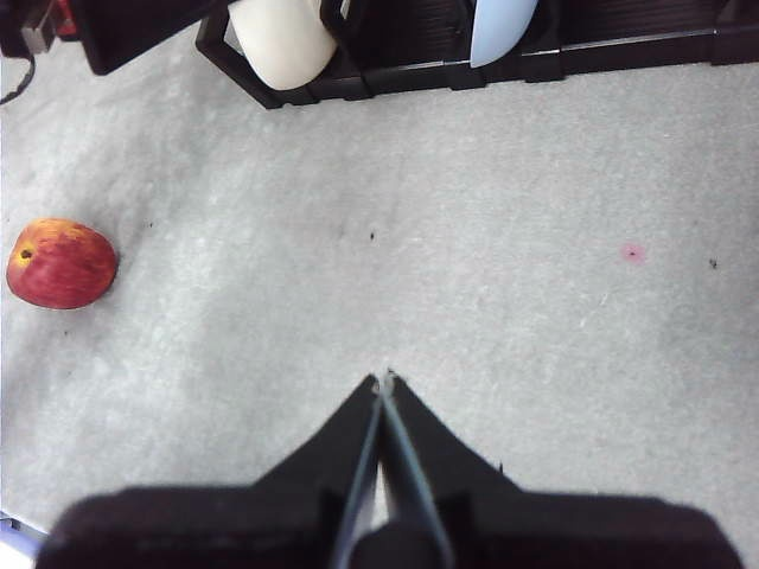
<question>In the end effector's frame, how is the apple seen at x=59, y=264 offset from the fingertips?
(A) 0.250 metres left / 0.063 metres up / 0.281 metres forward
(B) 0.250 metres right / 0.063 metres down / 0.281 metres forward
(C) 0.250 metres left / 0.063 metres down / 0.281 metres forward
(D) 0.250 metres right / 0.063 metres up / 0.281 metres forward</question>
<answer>C</answer>
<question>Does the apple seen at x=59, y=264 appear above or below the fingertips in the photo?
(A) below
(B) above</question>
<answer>B</answer>
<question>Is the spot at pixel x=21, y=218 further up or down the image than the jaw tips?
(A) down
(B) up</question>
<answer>B</answer>
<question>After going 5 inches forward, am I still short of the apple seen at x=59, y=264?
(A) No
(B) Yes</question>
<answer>B</answer>
